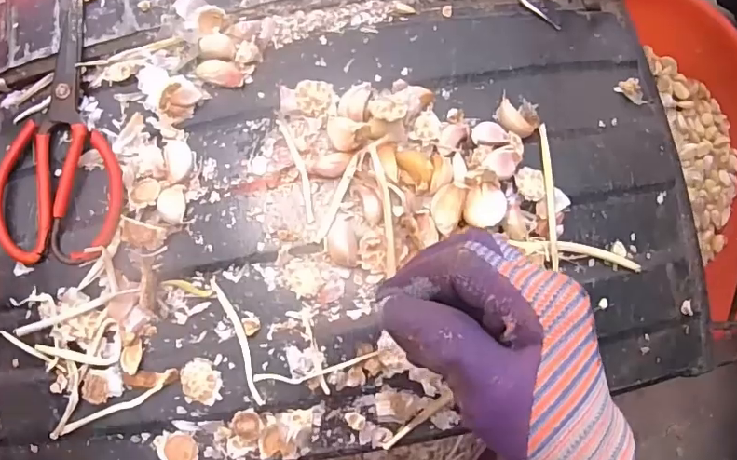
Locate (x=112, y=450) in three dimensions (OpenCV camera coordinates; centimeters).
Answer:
(-16.4, 14.5, 32.8)

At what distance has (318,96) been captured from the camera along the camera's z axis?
14.32 inches

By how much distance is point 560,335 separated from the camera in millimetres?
208

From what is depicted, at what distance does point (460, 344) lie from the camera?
8.61 inches

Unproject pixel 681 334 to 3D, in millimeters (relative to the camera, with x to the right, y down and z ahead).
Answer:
(235, 69, 373)

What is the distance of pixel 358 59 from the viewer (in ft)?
1.233

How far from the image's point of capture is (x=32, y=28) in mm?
353

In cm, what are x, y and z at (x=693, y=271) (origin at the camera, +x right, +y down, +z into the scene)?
(24.6, 2.5, 37.8)

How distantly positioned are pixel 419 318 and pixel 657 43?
2.721ft

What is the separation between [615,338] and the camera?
36.3 centimetres

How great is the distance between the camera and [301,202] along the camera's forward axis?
0.356 metres

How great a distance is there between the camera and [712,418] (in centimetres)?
79.2

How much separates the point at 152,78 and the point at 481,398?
288 mm

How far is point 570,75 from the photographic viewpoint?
1.288ft
